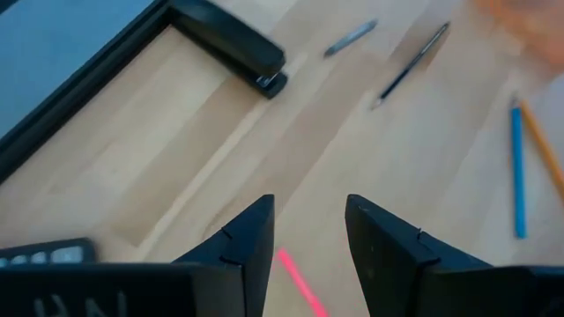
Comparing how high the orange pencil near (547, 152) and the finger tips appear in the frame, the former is higher.
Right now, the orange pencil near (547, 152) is 39.1 cm from the gripper tips.
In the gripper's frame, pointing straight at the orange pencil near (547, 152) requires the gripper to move down.
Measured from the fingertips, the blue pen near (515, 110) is 38.3 cm away.
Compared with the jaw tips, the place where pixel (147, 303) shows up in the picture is lower.
